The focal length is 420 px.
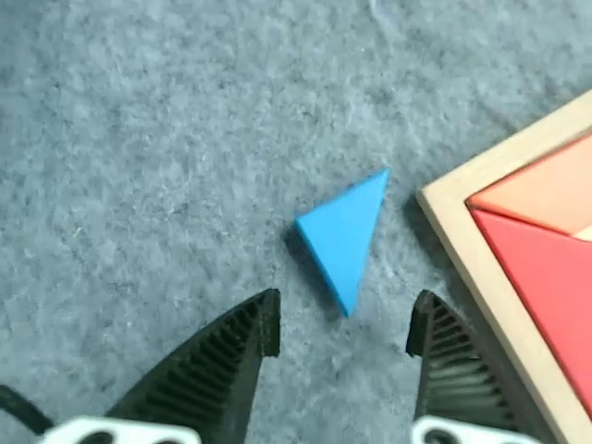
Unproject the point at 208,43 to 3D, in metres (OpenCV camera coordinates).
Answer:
(-0.032, -0.059, 0.138)

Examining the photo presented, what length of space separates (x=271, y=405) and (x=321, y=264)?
0.05 m

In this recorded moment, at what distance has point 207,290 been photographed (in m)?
0.13

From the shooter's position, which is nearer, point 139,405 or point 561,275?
point 139,405

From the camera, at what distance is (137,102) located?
13.6cm

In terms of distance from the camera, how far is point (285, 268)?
135 millimetres

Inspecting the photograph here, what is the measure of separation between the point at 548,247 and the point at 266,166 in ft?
0.30

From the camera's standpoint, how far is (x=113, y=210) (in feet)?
0.44

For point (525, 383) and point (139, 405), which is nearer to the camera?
point (139, 405)

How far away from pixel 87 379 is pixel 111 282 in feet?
0.10

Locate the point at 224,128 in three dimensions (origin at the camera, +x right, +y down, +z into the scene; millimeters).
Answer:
(-27, -31, 137)

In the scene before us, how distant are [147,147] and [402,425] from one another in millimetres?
122

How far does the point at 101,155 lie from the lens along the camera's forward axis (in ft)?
0.44

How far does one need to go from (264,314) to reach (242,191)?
0.04 meters

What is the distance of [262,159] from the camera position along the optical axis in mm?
137

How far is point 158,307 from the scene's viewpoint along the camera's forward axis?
13.3 centimetres

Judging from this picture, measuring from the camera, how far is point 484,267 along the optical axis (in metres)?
0.13

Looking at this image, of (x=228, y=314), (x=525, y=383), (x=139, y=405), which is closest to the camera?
(x=139, y=405)

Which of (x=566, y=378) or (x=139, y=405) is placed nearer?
(x=139, y=405)

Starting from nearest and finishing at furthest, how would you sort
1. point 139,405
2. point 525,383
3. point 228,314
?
point 139,405
point 228,314
point 525,383

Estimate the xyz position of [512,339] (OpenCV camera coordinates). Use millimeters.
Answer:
(64, 36, 130)

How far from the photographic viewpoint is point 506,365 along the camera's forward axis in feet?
0.45
